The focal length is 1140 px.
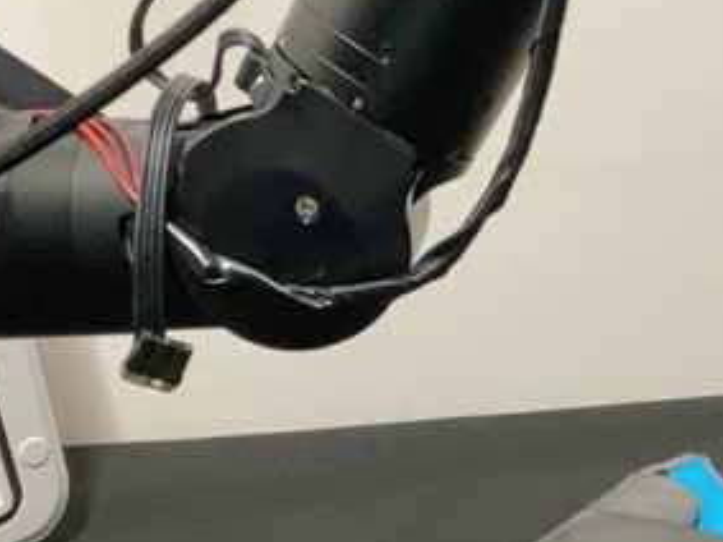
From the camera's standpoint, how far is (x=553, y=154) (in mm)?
717

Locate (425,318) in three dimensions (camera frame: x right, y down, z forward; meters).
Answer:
(0.042, 0.031, 0.758)

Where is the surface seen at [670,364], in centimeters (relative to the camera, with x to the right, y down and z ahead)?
(20.5, 6.1, 74.0)

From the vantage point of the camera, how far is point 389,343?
0.766m

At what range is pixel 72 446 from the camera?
2.684 ft

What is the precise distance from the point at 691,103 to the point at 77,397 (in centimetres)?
45.0

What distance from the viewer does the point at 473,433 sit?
0.738 meters

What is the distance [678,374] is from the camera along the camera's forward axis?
29.19 inches

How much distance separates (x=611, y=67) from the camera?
700mm

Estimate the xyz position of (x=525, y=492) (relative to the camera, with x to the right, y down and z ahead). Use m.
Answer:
(0.092, 0.126, 0.637)

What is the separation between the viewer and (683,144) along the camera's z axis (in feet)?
2.310

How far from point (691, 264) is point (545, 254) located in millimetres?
95

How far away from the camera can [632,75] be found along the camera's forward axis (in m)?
0.698

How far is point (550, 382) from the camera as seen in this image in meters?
0.755

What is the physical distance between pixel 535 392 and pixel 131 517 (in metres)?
0.266
